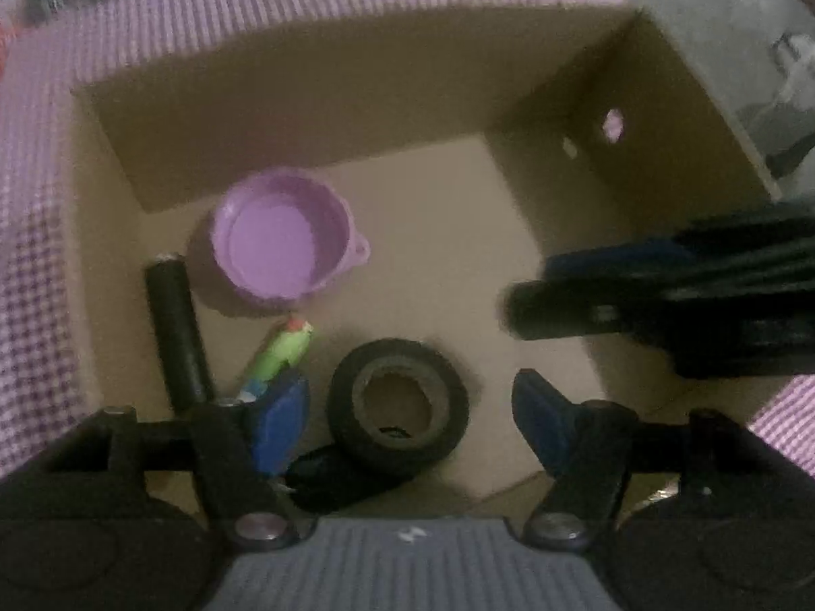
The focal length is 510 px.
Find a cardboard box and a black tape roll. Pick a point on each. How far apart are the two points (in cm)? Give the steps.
Cardboard box: pixel (467, 137), depth ≈ 32.8 cm
Black tape roll: pixel (392, 454), depth ≈ 20.2 cm
Gap in the image plane ≈ 16.9 cm
Depth gap = 32.8 - 20.2 = 12.6 cm
Distance = sqrt(gap in the image plane^2 + depth gap^2) = sqrt(16.9^2 + 12.6^2) = 21.1 cm
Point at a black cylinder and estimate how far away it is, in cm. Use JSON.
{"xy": [187, 375], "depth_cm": 21.7}
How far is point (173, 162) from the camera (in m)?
0.238
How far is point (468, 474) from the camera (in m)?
0.241
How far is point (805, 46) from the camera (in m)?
0.503
